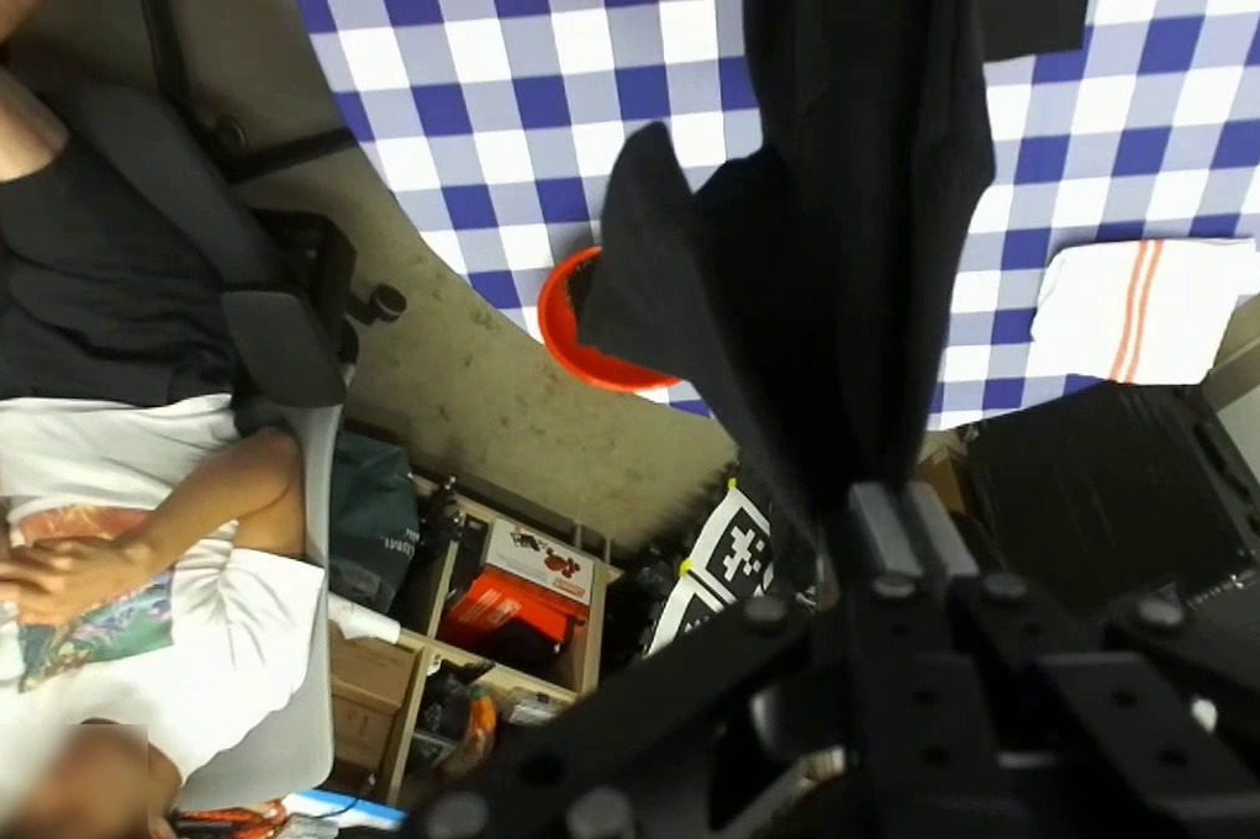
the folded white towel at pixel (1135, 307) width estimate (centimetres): 19
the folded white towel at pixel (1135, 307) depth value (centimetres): 88
